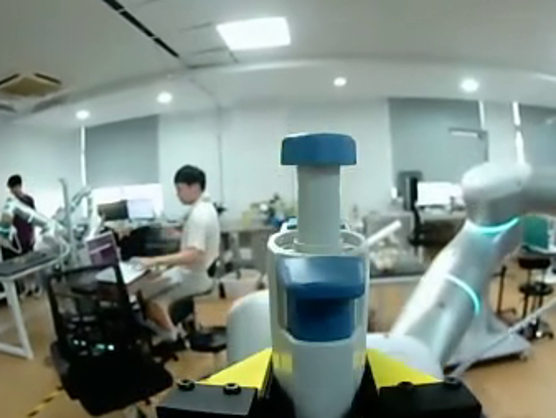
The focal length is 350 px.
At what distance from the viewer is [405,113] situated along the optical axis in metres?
5.125

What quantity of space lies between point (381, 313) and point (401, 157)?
9.660 feet

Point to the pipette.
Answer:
(319, 303)

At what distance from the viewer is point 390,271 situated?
1.799m

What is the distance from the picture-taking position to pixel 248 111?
207.59 inches

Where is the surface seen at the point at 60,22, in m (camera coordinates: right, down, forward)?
(-1.723, -1.433, 2.042)

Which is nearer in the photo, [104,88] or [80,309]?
[80,309]

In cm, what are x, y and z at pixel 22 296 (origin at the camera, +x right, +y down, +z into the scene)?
(-358.3, 115.3, 379.5)

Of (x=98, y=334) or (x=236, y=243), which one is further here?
(x=236, y=243)

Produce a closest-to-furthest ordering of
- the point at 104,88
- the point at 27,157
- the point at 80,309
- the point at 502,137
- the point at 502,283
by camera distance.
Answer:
the point at 80,309, the point at 502,283, the point at 104,88, the point at 27,157, the point at 502,137

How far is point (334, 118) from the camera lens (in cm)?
516.6

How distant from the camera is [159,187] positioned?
18.091 ft

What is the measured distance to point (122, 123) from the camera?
5.502 meters

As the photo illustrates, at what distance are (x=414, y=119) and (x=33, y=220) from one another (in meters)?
5.179

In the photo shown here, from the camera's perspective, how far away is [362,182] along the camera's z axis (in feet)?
17.033

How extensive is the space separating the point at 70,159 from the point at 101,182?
2.750 feet

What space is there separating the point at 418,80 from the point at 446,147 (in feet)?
4.919

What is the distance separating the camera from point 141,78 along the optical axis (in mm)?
3731
